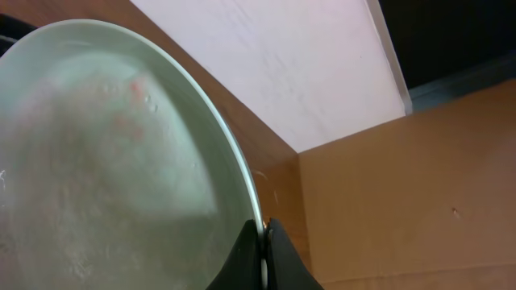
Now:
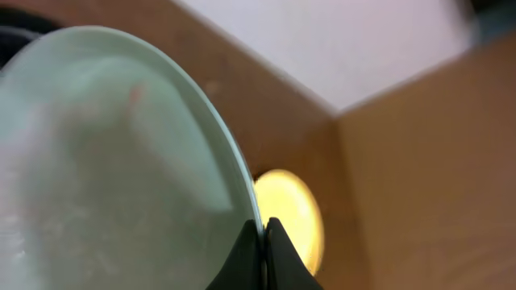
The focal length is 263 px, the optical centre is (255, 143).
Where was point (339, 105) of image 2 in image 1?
[298, 147]
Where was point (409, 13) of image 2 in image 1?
[361, 79]
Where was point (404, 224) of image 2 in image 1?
[346, 262]
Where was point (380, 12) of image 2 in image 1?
[339, 75]
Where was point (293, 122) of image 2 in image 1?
[257, 157]
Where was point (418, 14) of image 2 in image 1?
[368, 82]
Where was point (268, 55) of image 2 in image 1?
[240, 94]
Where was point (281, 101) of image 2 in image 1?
[248, 137]
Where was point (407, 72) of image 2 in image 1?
[357, 127]
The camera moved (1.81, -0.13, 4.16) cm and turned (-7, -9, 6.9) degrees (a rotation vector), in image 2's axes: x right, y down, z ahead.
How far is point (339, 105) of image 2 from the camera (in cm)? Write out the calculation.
Same point in image 1: (298, 147)
Lens distortion: small
Corrected for the turn = (298, 147) rotated by (7, 9, -6.9) degrees = (341, 106)
Shift in x = 341 - 339 = 2 px, too small to triangulate
Depth ~ 80.8 cm
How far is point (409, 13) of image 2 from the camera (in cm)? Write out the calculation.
Same point in image 1: (361, 79)
Lens distortion: small
Corrected for the turn = (361, 79) rotated by (7, 9, -6.9) degrees = (407, 20)
Shift in y = 20 - 13 = 7 px, too small to triangulate
Depth ~ 54.4 cm
